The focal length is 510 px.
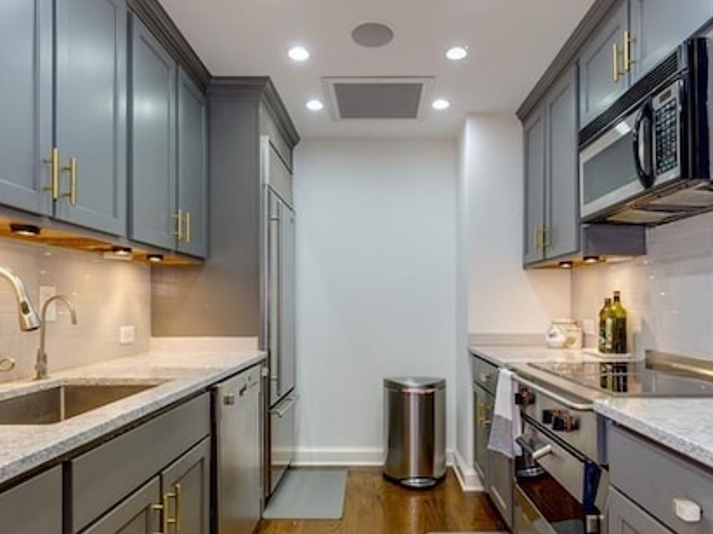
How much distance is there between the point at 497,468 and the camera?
2.64 metres

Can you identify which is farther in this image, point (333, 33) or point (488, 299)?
point (488, 299)

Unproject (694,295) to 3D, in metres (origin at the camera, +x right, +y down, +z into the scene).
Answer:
(1.39, 0.12, 2.06)

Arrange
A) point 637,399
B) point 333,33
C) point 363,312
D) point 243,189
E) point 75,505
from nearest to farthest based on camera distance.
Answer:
point 75,505, point 637,399, point 333,33, point 243,189, point 363,312

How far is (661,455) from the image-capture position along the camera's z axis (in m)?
1.10

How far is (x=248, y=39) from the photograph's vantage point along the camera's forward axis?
255cm

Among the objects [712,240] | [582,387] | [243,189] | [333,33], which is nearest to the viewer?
[582,387]

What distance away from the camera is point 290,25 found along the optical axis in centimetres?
241

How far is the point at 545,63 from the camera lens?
2731mm

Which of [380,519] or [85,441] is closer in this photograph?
[85,441]

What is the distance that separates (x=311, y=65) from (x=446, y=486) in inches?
105

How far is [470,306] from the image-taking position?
130 inches

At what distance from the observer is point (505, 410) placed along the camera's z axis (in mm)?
2246

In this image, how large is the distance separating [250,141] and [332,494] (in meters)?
2.17

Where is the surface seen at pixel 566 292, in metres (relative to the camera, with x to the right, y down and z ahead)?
(1.38, 0.17, 3.33)

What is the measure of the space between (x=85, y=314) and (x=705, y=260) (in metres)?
2.61

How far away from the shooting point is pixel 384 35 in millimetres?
2470

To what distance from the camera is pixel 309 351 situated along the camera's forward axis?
12.5 ft

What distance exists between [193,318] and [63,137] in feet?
4.59

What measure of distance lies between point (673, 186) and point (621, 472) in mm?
934

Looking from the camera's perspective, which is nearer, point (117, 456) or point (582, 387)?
point (117, 456)

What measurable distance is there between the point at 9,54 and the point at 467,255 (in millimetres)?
2582

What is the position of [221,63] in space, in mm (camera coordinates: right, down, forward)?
(-702, -1056, 2806)
